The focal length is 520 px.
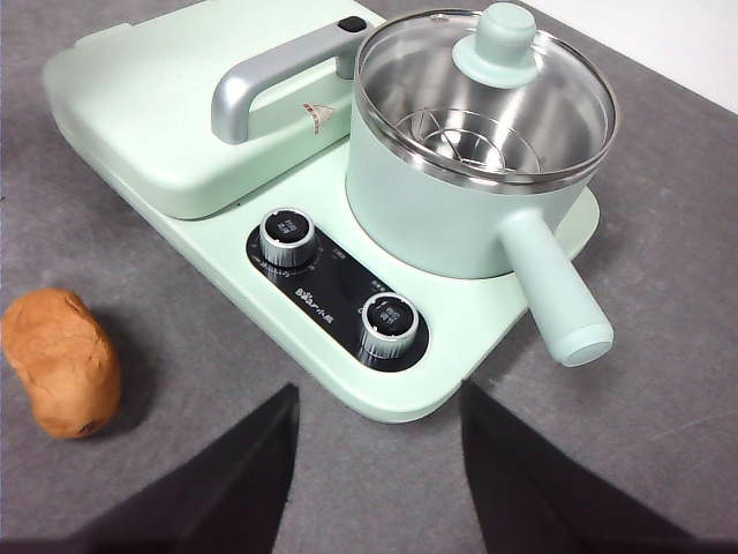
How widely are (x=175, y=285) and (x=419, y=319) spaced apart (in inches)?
7.04

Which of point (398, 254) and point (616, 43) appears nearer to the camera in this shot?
point (398, 254)

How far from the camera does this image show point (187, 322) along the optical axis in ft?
1.162

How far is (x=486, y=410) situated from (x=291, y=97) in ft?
1.008

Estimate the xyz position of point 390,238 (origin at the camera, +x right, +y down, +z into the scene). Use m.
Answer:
(0.008, -0.024, 0.331)

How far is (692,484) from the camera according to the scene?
0.334 m

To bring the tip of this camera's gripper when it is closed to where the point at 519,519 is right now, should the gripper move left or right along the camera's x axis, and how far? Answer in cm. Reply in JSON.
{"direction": "right", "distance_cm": 2.2}

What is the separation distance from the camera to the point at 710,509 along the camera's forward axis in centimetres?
32.5

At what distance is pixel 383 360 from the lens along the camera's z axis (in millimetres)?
295

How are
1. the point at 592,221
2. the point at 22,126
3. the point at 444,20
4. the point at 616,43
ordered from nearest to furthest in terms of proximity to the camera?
1. the point at 444,20
2. the point at 592,221
3. the point at 22,126
4. the point at 616,43

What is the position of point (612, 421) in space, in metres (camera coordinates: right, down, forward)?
(0.158, 0.099, 0.352)

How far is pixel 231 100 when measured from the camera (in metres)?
0.316

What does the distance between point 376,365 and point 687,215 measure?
361 millimetres

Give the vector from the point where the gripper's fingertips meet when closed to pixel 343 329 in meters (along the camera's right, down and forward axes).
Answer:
(-0.022, 0.002, 0.181)

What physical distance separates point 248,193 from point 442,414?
0.646ft

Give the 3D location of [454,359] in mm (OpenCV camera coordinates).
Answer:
(45, 49, 304)

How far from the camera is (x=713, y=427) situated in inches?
14.15

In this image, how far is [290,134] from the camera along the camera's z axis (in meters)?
0.353

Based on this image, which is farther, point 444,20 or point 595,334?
point 444,20

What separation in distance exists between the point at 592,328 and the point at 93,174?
38.7 centimetres

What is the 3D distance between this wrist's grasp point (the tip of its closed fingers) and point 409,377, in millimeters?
173

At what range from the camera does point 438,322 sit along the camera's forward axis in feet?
1.040

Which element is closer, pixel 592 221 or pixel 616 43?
pixel 592 221

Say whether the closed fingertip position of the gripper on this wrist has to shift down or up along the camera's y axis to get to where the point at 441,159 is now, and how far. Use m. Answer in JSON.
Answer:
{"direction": "up", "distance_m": 0.089}

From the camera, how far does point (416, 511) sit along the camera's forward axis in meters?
0.303

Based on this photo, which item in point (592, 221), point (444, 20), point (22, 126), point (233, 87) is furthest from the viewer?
point (22, 126)

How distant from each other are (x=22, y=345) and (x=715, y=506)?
1.381ft
